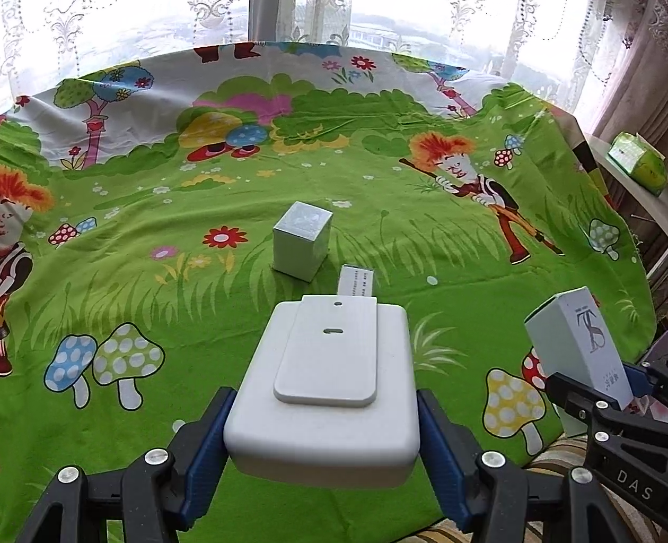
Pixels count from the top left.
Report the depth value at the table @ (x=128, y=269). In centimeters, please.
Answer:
24.8 centimeters
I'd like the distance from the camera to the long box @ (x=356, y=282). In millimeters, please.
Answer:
222 millimeters
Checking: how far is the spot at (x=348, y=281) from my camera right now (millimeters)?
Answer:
223 millimeters
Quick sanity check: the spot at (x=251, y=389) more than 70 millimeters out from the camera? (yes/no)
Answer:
yes
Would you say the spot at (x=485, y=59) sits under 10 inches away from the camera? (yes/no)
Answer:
no
